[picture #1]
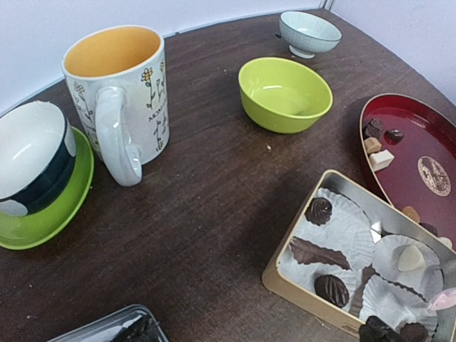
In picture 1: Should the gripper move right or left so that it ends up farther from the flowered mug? right
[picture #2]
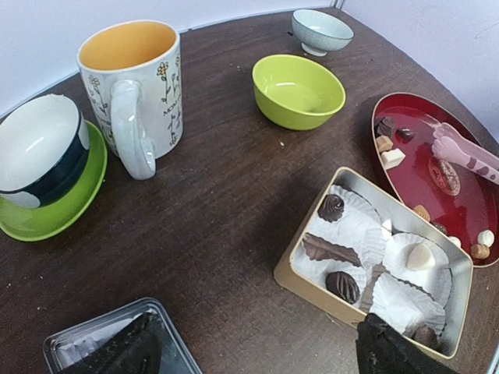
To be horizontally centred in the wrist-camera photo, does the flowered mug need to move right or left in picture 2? right
